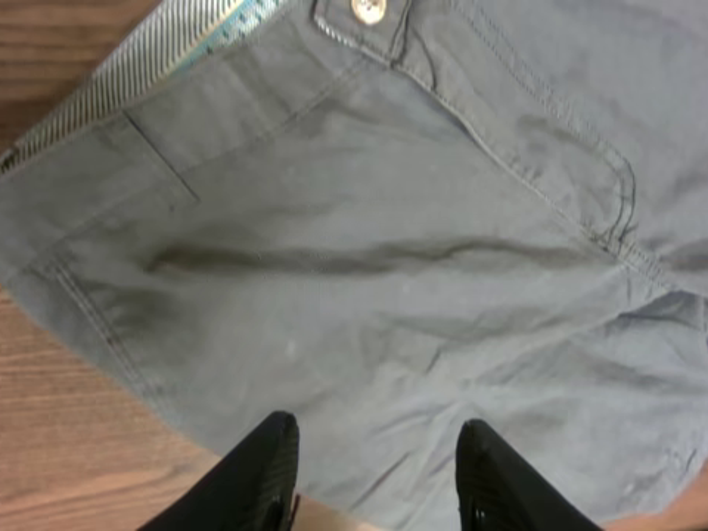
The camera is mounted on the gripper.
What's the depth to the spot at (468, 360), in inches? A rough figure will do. 12 inches, roughly.
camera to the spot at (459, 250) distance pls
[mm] The camera is 271 millimeters from the spot at (459, 250).
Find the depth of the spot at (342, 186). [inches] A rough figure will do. Close to 10 inches.
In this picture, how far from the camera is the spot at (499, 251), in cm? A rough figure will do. About 28 centimeters from the camera.
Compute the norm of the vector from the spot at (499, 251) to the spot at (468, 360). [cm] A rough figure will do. ~8 centimeters
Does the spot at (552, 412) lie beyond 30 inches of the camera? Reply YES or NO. NO
